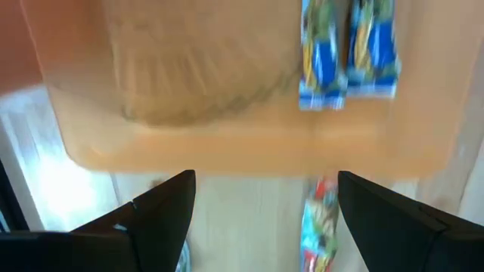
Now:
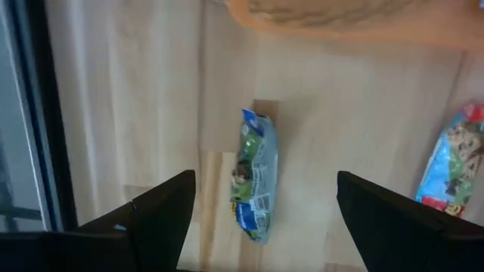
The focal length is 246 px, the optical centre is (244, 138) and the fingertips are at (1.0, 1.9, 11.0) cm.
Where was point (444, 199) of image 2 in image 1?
[316, 252]
